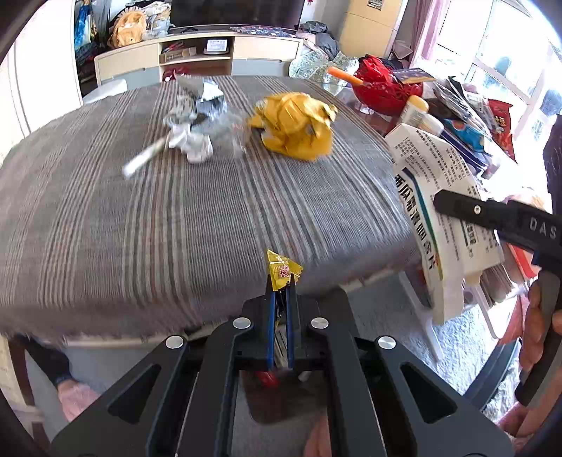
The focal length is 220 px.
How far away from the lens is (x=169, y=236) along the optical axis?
0.562 feet

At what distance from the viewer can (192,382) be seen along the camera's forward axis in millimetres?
56

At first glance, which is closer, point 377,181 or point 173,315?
point 173,315

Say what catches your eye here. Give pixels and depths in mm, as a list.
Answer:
- printed white medicine box (436, 231): 137 mm
- red basket (383, 88): 392 mm
- crumpled yellow bag (296, 127): 209 mm
- small yellow candy wrapper (281, 271): 100 mm
- plaid tablecloth (175, 229): 177 mm

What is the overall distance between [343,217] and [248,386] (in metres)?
0.422

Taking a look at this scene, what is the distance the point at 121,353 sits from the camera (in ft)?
1.132

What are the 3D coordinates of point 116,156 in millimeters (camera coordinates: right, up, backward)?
(-226, 96, -220)

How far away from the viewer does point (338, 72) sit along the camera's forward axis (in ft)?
1.364

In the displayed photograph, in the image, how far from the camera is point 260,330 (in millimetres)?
72

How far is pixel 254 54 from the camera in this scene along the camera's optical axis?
112.5cm

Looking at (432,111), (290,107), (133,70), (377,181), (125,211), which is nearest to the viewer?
(125,211)

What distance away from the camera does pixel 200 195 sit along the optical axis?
0.670 feet

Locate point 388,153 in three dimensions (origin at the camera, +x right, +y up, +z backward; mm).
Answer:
(186, 127, -331)

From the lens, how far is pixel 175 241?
0.557 feet

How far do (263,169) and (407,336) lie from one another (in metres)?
0.641

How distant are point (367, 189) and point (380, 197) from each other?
20 mm

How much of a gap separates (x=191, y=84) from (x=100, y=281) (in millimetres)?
247

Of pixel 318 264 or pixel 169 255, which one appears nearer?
pixel 169 255
